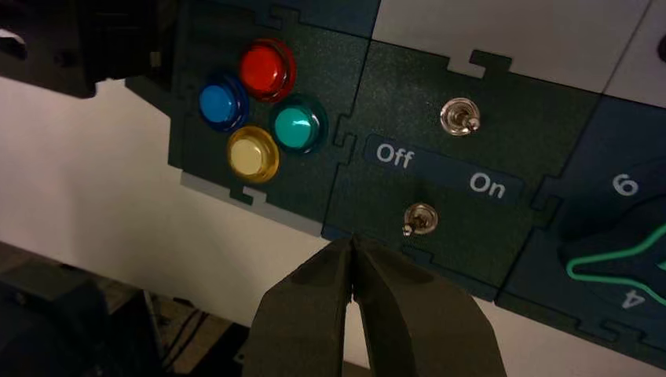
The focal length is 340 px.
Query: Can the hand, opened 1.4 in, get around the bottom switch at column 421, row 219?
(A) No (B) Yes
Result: B
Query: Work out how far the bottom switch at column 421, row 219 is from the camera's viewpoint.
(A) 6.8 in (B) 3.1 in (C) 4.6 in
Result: A
